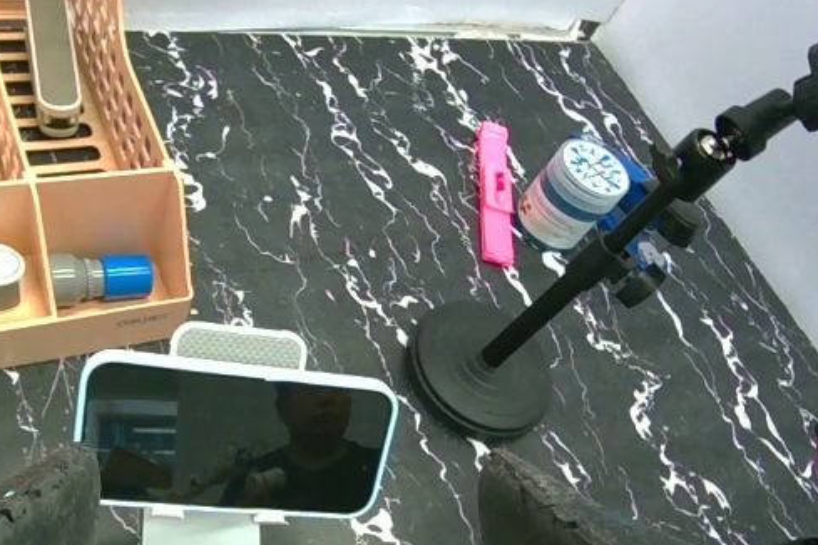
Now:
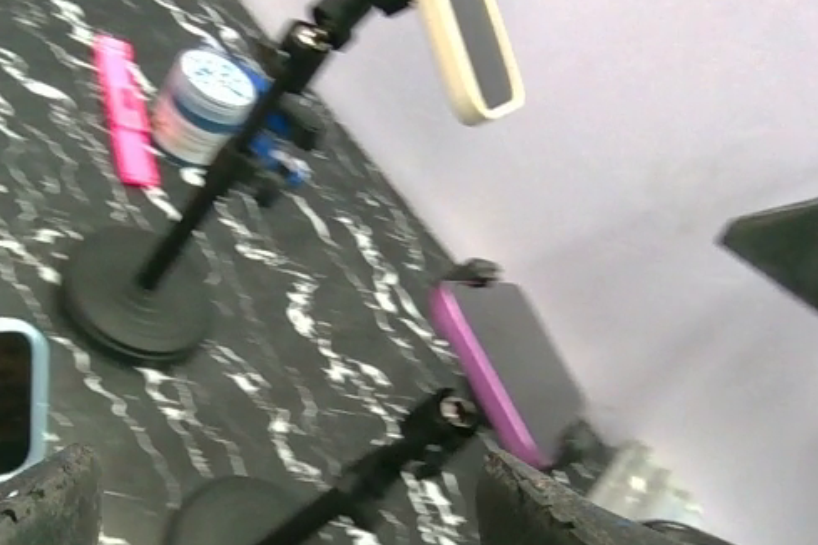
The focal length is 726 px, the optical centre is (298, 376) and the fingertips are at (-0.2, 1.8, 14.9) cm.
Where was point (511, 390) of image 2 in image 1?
out of view
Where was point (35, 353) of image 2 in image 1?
[392, 414]
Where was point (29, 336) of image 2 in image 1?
[389, 398]
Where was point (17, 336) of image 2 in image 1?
[380, 396]
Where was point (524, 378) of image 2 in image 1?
out of view
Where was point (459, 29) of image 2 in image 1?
out of view
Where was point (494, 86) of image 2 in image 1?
out of view
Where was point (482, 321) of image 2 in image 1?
out of view
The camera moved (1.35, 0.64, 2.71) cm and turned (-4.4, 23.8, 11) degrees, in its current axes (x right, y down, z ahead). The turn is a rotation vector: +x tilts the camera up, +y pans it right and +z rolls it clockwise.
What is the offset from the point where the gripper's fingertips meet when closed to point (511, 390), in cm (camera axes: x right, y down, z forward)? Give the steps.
Match in image 1: out of view, so can't triangulate
Estimated depth ≈ 24.2 cm
Right of the camera = (x − centre x) × depth / focal length = (511 − 298) × 24.2 / 726 = 7.1 cm
Down from the camera = (y − centre y) × depth / focal length = (390 − 376) × 24.2 / 726 = 0.5 cm
From the fingertips = (right, down, depth) − fingertips = (7.1, 0.5, 24.2) − (-0.2, 1.8, 14.9) = (7.3, -1.3, 9.3) cm
Between the fingers? no
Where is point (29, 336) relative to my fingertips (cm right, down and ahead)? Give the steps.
Match in image 1: (389, 398)
Lens distortion: small
Without the rotation = (389, 398) rotated by (4.4, -23.8, -11) degrees = (80, 353)
Parallax in x = 80 − 29 = 51 px
Pixels from centre = 80 − 298 = -218 px
Depth = (focal length × move right − pixels from centre × move ahead) / parallax = (726 × 1.35 − (-218) × 2.71) / 51 = (980.1 − (-590.78)) / 51 = 1570.88 / 51 = 30.8 cm
Right of the camera = (x − centre x) × depth / focal length = (29 − 298) × 30.8 / 726 = -11.4 cm
Down from the camera = (y − centre y) × depth / focal length = (336 − 376) × 30.8 / 726 = -1.7 cm
From the fingertips = (right, down, depth) − fingertips = (-11.4, -1.7, 30.8) − (-0.2, 1.8, 14.9) = (-11.2, -3.5, 15.9) cm
Between the fingers? no
